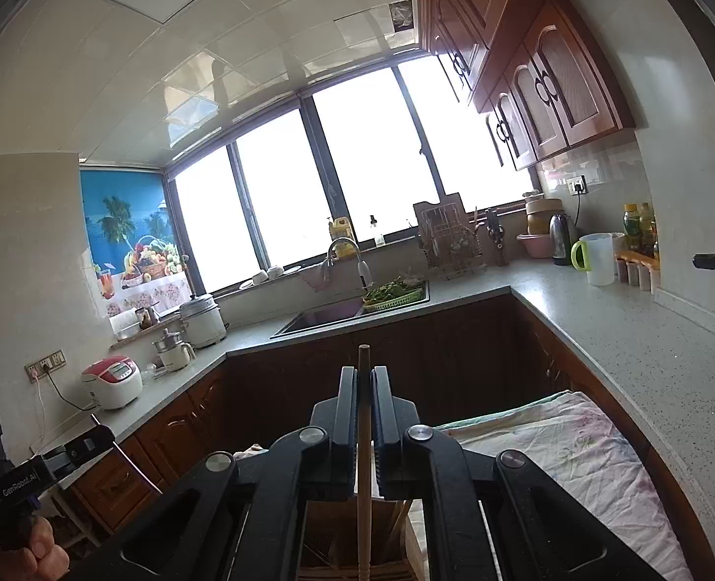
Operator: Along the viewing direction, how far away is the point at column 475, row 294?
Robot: 1.16 metres
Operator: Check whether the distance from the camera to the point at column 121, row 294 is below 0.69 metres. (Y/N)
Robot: N
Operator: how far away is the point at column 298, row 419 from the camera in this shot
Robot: 1.49 metres
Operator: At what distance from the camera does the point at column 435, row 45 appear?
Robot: 1.32 metres
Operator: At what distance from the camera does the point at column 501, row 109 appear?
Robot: 1.16 metres
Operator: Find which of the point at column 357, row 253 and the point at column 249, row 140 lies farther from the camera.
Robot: The point at column 249, row 140
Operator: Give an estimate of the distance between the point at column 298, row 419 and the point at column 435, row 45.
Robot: 2.29 metres
